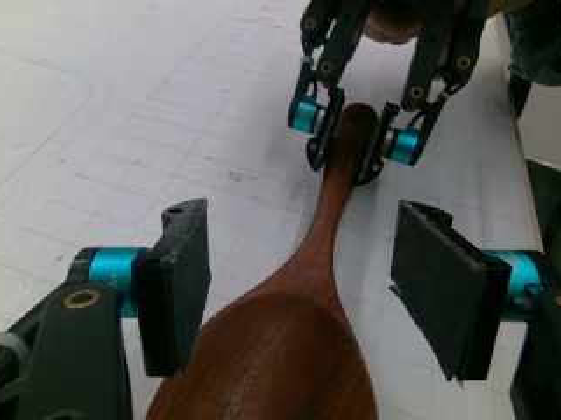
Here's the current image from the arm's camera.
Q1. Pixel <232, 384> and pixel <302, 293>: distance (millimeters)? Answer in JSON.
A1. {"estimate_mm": 44}

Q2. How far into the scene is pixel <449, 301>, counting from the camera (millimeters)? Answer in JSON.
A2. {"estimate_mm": 78}

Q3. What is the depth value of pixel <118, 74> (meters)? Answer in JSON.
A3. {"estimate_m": 0.26}

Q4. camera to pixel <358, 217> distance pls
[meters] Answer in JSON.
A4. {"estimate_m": 0.20}

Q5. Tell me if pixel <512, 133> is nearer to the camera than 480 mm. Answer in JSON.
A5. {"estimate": true}

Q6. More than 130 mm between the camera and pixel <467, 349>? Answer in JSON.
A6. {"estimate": false}

